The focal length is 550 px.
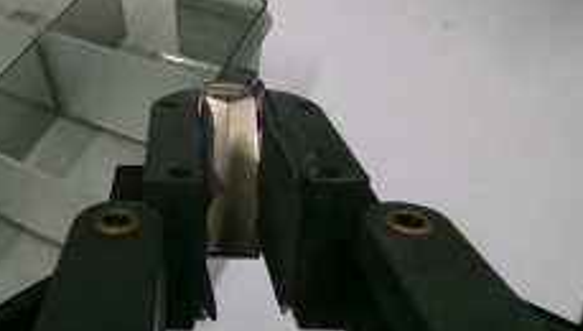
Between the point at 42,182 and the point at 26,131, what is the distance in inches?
2.15

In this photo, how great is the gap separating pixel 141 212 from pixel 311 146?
0.030 meters

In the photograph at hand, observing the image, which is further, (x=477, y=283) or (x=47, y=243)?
(x=47, y=243)

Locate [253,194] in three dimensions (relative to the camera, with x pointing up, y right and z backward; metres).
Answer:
(-0.005, -0.007, -0.098)

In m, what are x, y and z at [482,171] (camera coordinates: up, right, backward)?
(-0.002, 0.066, -0.212)

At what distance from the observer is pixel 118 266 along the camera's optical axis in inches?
2.47

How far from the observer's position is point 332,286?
0.085 m

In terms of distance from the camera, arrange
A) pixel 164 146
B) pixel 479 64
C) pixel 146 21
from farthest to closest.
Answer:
pixel 479 64 → pixel 146 21 → pixel 164 146

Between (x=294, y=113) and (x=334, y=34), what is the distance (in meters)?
0.160

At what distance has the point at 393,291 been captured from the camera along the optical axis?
0.068m

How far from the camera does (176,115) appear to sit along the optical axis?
0.096 metres

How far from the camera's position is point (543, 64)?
24.9 cm

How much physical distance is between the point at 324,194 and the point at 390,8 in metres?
0.204

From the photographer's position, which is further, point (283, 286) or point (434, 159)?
point (434, 159)

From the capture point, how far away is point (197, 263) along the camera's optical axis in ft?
0.263

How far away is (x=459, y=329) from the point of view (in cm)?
6.0

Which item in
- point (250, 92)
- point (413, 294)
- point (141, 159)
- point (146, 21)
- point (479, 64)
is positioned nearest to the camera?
point (413, 294)

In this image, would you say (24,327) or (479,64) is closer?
(24,327)

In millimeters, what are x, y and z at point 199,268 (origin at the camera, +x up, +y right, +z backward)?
(-15, -14, -81)

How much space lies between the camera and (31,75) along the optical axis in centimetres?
17.7

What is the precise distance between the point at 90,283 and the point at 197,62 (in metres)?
0.176

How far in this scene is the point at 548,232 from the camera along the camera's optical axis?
19.9 centimetres

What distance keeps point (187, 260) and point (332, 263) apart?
21 millimetres
